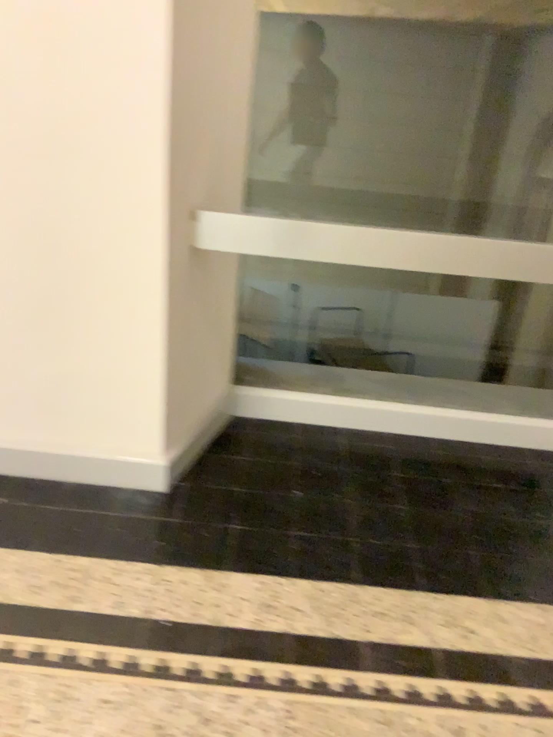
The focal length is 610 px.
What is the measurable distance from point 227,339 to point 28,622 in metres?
1.23

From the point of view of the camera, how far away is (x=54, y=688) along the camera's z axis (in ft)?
4.81

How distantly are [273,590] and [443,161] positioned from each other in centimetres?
160

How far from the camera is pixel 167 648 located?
1593 mm

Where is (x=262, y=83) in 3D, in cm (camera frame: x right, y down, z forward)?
(-5, -99, 214)

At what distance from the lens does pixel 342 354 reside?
2.87 m

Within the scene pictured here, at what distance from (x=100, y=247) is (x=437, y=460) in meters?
1.56

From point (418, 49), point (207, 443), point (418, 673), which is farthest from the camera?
point (207, 443)

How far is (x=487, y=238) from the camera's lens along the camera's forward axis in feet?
6.48

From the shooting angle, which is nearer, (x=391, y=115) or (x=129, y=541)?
(x=129, y=541)

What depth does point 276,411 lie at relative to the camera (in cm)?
265

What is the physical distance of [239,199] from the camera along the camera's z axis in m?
2.27

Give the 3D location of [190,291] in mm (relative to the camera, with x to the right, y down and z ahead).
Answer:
(-299, -258, 2086)

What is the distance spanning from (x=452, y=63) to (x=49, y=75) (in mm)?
1318

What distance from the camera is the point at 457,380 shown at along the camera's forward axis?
9.43 ft

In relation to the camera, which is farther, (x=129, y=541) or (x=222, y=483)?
(x=222, y=483)

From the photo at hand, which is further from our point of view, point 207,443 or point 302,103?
point 207,443

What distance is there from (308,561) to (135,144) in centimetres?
135

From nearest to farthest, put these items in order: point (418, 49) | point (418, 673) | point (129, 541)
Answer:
1. point (418, 673)
2. point (129, 541)
3. point (418, 49)

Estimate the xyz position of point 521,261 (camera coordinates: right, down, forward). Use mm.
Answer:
(777, -333, 1949)

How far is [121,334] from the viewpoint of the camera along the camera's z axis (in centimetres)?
195

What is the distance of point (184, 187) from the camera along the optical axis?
6.12 feet

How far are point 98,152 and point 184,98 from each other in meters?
0.29
